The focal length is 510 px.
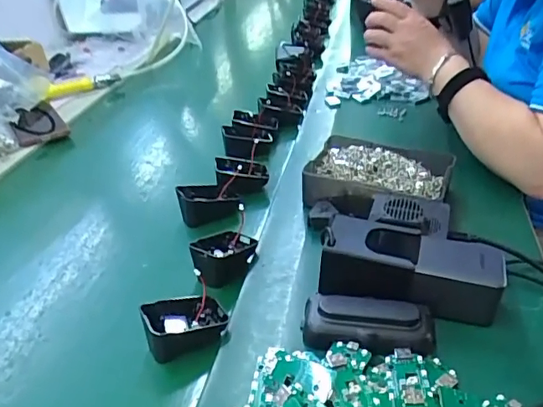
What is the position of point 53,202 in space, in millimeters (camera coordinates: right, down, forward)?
(-351, 0, 847)

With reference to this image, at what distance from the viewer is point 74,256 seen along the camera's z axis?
56.9 cm

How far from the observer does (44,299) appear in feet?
1.677

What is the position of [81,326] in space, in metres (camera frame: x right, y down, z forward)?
(-0.184, 0.121, 0.500)

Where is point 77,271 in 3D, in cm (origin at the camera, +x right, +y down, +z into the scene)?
(-20.3, 7.3, 54.4)

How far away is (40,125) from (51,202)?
0.278 m

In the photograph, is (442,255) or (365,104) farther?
(365,104)

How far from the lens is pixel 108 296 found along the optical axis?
0.534 metres

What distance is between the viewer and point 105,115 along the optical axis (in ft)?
3.515

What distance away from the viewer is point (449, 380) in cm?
37.3

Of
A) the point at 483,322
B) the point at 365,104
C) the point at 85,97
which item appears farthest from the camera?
the point at 85,97

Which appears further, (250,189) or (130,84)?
(130,84)

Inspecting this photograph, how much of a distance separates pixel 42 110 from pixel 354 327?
818mm

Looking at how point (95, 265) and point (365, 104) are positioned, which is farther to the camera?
point (365, 104)

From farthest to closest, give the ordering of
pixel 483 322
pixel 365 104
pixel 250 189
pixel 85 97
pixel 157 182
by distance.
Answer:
pixel 85 97
pixel 365 104
pixel 157 182
pixel 250 189
pixel 483 322

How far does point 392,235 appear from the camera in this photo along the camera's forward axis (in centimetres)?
45.7

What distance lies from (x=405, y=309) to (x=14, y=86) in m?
0.642

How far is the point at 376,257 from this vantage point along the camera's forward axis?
1.403 ft

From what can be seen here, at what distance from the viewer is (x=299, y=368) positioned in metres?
0.371

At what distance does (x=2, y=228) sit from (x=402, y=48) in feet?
2.115

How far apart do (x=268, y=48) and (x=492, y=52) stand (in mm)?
740

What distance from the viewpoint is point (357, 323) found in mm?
406

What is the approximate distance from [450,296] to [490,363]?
6.6 cm
